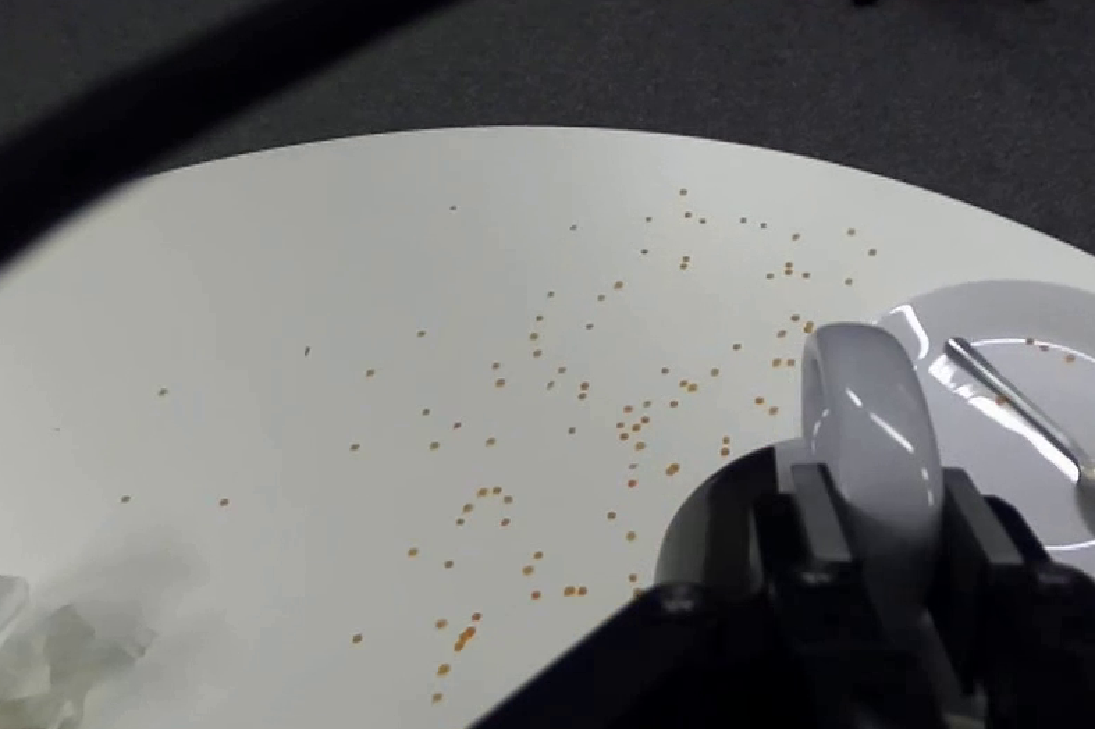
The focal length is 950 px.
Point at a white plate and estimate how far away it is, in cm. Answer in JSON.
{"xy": [1091, 358], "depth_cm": 48.9}
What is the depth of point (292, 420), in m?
0.51
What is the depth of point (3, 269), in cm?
62.3
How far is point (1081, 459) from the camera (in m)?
0.45
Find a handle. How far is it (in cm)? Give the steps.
Pixel: (962, 351)
Edge pixels: (948, 339), (1087, 463)
Span in the image = √((1087 − 948)² + (463 − 339)²) = 186 px
Actual span ≈ 9.5 cm
Distance from the camera = focal length × actual span ÷ span in the image = 950 × 9.5 ÷ 186 = 48.5 cm
